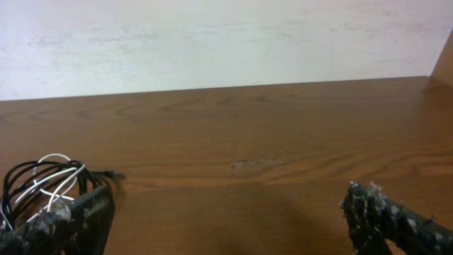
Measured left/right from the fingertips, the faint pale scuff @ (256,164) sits 4.8cm to the right.
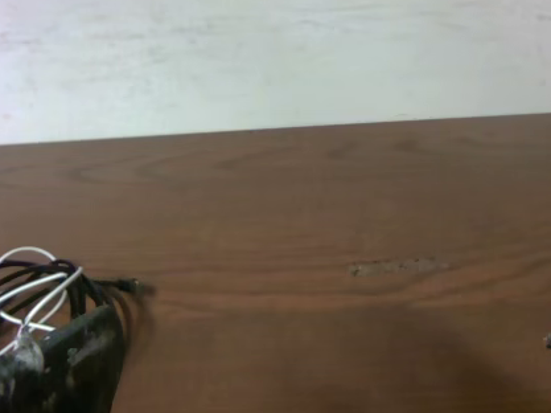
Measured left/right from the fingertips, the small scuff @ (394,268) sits 5.2cm to the right.
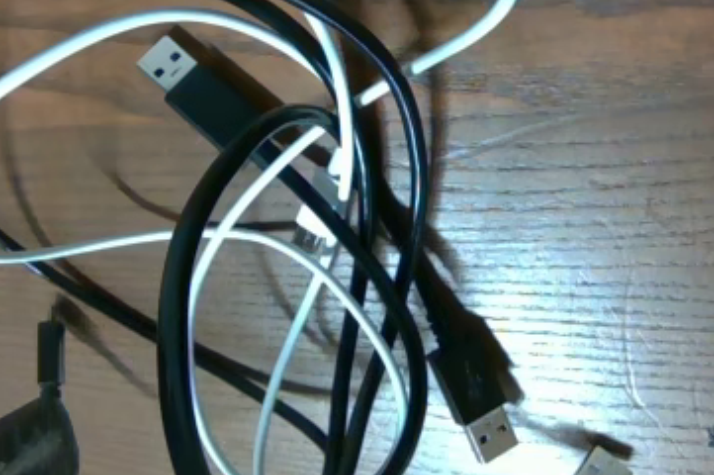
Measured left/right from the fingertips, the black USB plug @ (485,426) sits 3.0cm to the right.
